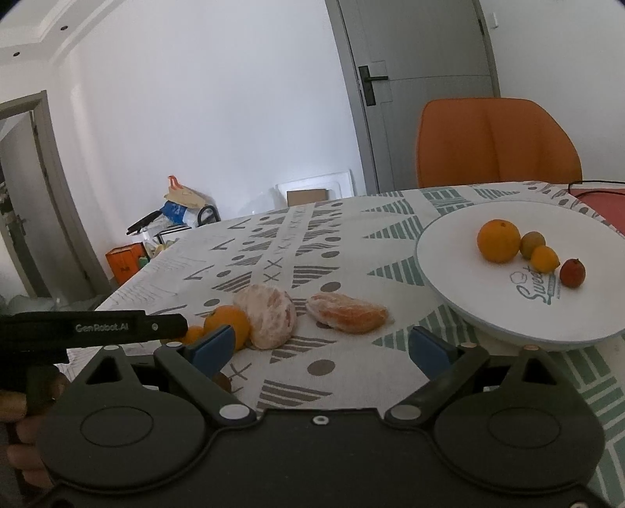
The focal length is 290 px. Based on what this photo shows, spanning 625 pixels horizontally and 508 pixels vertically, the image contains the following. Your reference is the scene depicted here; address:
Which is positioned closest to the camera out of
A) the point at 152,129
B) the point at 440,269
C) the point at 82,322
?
the point at 82,322

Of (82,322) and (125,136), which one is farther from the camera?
(125,136)

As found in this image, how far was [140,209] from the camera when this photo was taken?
2027 mm

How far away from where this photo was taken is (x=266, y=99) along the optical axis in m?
1.539

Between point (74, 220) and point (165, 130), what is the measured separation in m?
1.259

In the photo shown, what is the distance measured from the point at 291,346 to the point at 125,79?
2.437m

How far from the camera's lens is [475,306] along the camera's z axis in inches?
7.40

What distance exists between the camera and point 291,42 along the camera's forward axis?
1.342m

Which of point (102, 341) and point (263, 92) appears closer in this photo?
point (102, 341)

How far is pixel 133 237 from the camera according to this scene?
2082 millimetres

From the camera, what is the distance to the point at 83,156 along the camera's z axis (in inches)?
73.69

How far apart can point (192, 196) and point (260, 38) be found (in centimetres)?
112.2

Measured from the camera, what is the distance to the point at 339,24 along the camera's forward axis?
4.069ft

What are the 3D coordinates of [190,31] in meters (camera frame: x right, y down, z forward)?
(-0.867, -1.501, 1.340)

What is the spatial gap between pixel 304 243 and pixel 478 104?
661 millimetres

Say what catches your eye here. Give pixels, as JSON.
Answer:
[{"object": "white plate", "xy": [461, 296]}]

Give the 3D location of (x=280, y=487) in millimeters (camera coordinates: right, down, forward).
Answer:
(-7, 37, 36)

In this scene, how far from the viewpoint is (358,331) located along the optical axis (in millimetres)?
209
